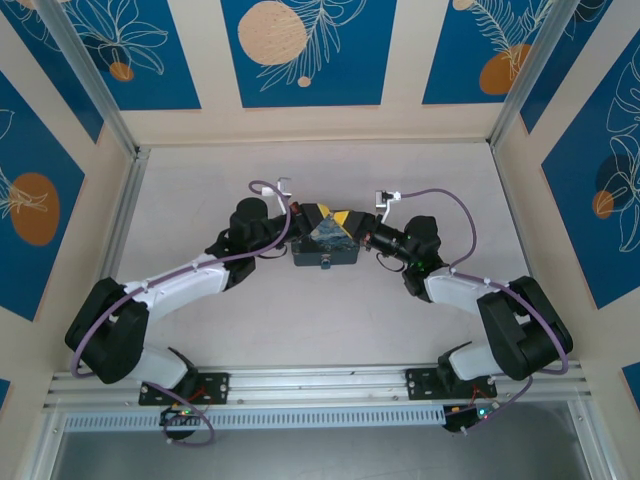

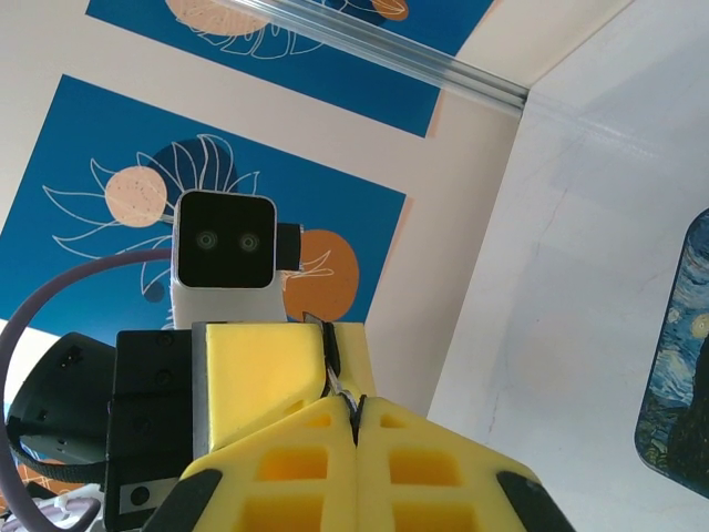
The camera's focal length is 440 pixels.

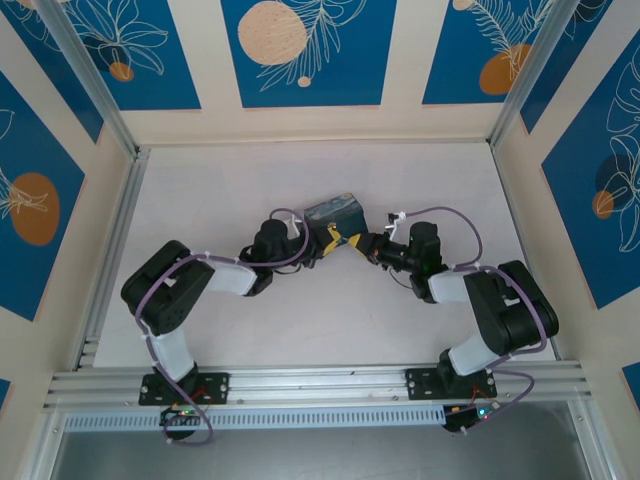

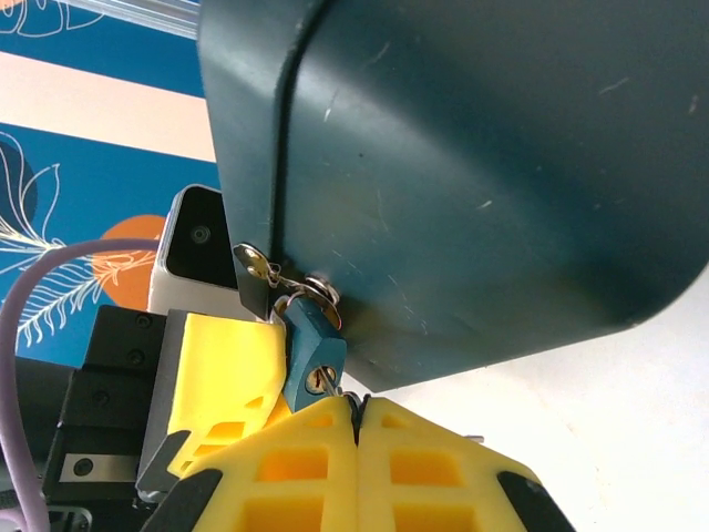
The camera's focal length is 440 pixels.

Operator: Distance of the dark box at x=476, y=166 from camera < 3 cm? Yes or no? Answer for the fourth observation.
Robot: no
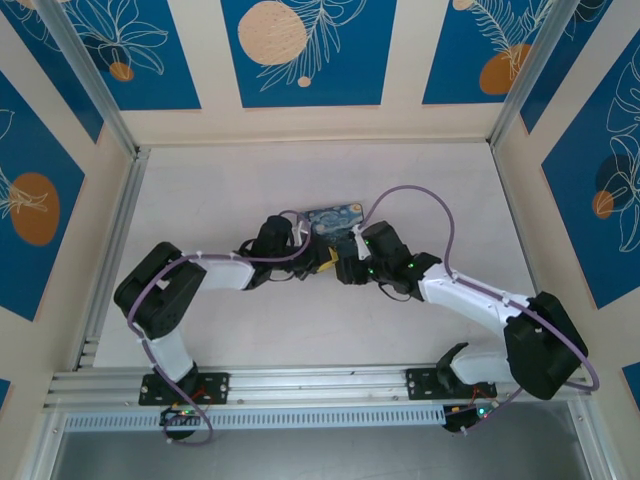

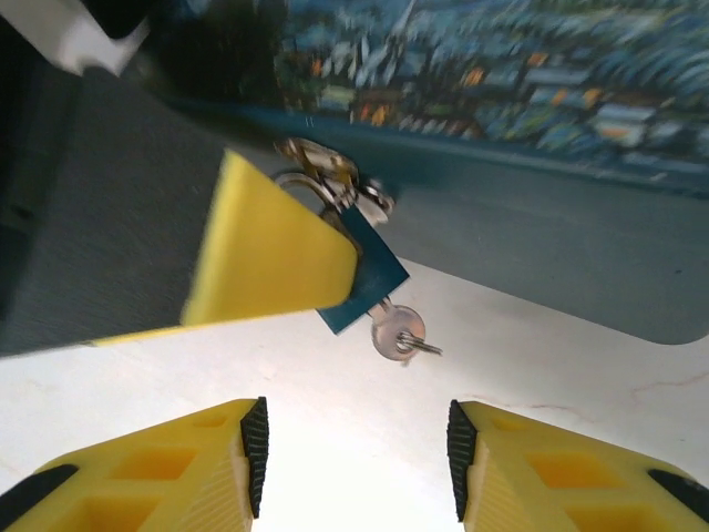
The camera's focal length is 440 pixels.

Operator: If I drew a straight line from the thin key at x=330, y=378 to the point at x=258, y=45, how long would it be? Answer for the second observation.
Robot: 78.4 cm
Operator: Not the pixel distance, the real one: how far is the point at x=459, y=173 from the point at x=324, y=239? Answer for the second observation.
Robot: 27.2 cm
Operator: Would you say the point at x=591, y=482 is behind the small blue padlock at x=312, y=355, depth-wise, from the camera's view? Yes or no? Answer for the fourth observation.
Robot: yes
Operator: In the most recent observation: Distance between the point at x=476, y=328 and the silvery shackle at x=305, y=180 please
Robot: 10.0 cm
